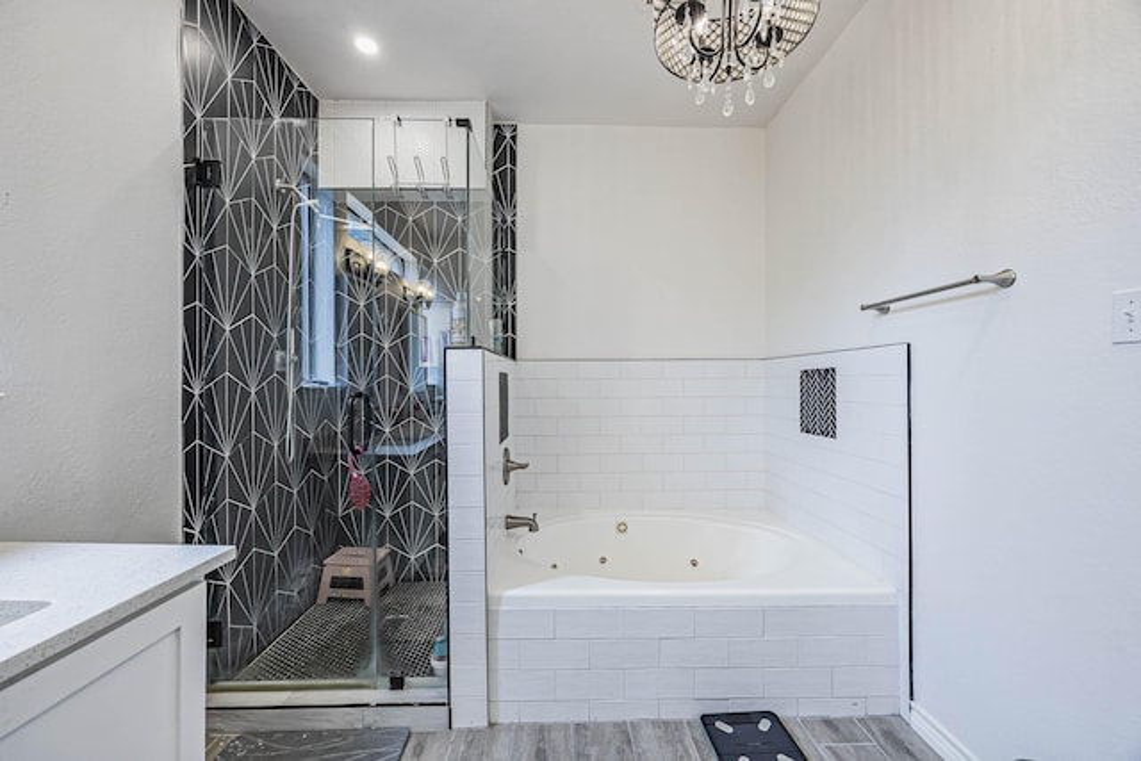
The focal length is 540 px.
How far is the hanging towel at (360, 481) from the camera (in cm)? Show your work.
Edge pixels: (354, 454), (356, 509)
True size ~ 20.7 cm
Size in pixels = sqrt((356 - 354)**2 + (509 - 454)**2) = 55 px
Depth = focal length * true size / size in pixels = 540 * 20.7 / 55 = 203.2 cm
